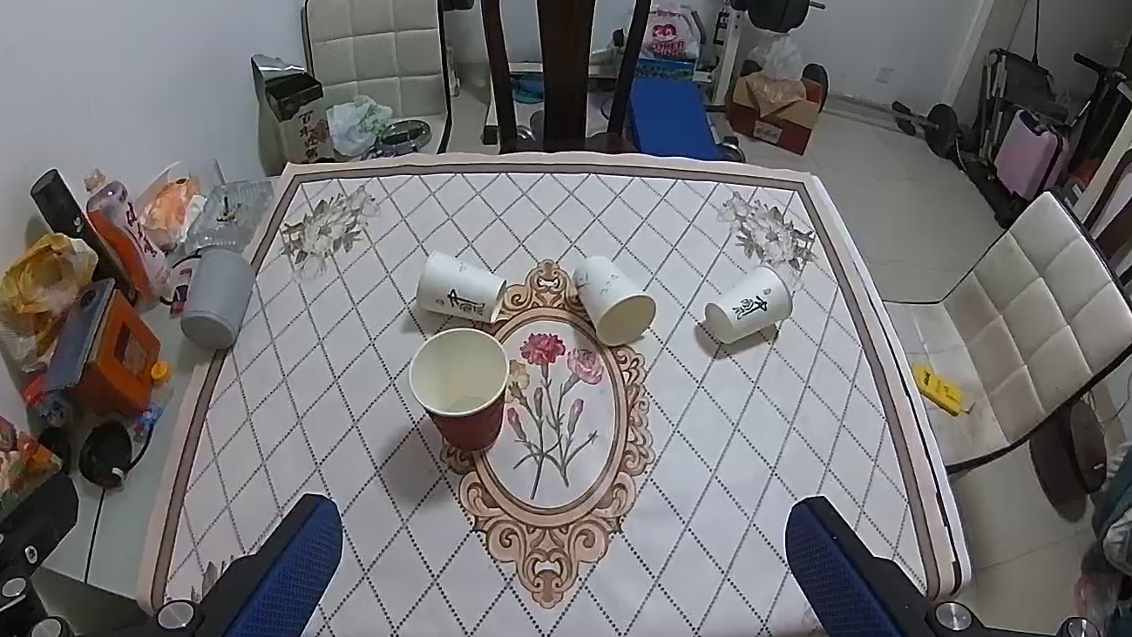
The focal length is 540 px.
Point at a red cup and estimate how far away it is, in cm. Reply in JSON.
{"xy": [457, 373], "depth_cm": 48.1}
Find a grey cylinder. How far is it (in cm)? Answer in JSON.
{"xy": [220, 291], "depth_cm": 56.4}
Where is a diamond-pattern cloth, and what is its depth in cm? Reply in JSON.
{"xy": [762, 424], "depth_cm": 56.2}
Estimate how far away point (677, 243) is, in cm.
72.1
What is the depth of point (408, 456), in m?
0.529
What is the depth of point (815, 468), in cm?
53.1
